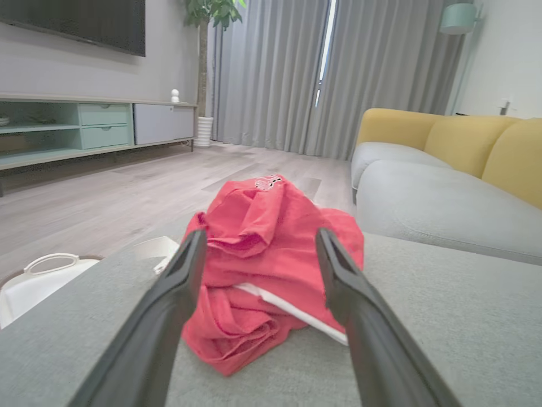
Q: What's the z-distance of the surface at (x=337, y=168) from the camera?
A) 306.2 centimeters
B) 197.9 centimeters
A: A) 306.2 centimeters
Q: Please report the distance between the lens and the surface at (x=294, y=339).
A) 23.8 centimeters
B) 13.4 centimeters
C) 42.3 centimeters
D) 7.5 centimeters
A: A) 23.8 centimeters
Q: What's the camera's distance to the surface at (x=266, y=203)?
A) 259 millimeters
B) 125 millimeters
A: A) 259 millimeters
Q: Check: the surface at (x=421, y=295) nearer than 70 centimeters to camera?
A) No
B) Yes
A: B) Yes
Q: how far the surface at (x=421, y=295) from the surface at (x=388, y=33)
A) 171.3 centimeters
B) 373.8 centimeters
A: B) 373.8 centimeters
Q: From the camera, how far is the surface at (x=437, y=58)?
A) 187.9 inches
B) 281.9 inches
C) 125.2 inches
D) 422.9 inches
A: C) 125.2 inches
